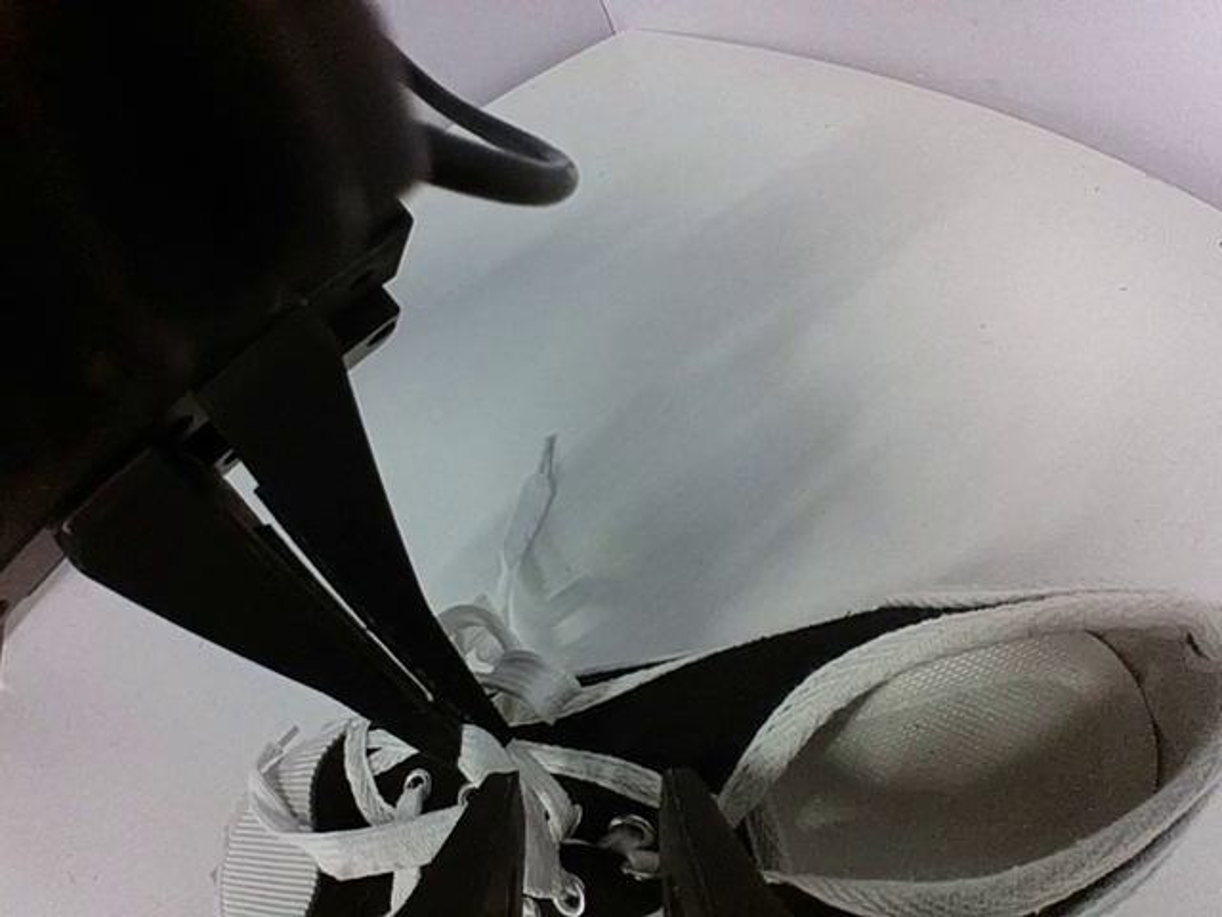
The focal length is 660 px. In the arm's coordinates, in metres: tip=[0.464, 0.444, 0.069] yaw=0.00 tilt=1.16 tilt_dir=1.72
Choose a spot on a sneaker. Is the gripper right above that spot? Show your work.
Sneaker: at (948, 753)
Going straight down, the gripper lands at: (622, 806)
Error right in the image ≈ 0.060 m
Error up in the image ≈ 0.003 m
Image right, in the arm's axes = (cos(yaw), sin(yaw)) = (cos(0.00), sin(0.00)) = (1.000, 0.000)
Image up, in the arm's axes = (-sin(yaw), cos(yaw)) = (0.000, 1.000)
Move = error right * image right + error up * image up = 0.060 * (1.000, 0.000) + 0.003 * (0.000, 1.000) = (0.060, 0.003) m
New position = tip + move = (0.464, 0.444) + (0.060, 0.003) = (0.524, 0.447) m
Distance to move = sqrt(0.060^2 + 0.003^2) = 0.060 m
Lined up (within 0.02 m)? 0.060 >= 0.02, so no
